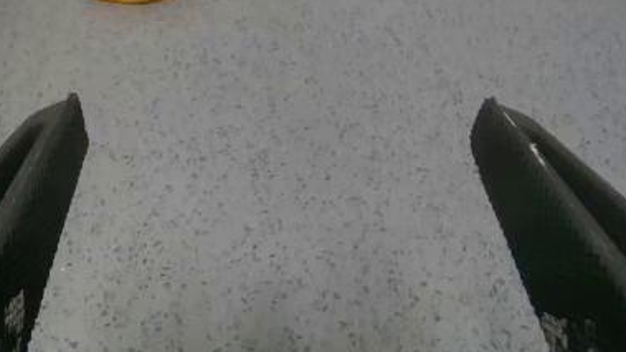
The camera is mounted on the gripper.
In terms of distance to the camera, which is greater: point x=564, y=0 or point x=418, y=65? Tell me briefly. Point x=564, y=0 sits farther back.
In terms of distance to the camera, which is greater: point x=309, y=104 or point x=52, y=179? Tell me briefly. Point x=309, y=104 sits farther back.
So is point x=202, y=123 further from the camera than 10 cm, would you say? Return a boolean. true
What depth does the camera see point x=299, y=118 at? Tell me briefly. Somewhere near 34.9 cm.
